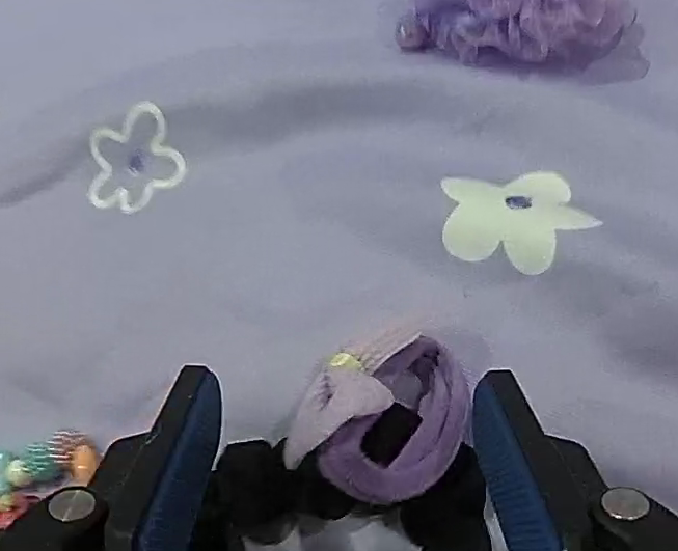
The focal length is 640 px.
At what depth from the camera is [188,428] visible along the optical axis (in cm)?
10.1

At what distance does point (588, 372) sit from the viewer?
13.9cm

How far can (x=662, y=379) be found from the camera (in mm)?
131

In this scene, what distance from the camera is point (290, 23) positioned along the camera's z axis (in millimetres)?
239

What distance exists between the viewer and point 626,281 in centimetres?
13.8

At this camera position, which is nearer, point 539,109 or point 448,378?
point 448,378

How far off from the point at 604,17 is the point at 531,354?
0.11 meters

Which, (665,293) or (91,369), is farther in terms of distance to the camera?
(91,369)

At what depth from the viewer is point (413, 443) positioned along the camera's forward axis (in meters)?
0.13

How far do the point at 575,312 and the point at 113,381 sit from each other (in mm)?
138

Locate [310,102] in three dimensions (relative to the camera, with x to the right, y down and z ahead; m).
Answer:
(-0.009, -0.058, 0.208)

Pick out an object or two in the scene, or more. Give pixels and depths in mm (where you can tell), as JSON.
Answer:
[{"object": "lilac hair tie", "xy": [402, 441]}, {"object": "purple bedspread", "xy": [225, 5], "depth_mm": 257}]

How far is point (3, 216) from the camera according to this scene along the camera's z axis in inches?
9.67

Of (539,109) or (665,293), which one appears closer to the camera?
(665,293)

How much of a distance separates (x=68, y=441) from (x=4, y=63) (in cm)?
21.9

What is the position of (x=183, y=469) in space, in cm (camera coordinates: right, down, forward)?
(-2.4, 3.0, 9.4)

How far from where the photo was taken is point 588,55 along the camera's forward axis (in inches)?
7.01

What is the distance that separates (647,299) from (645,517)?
0.07m
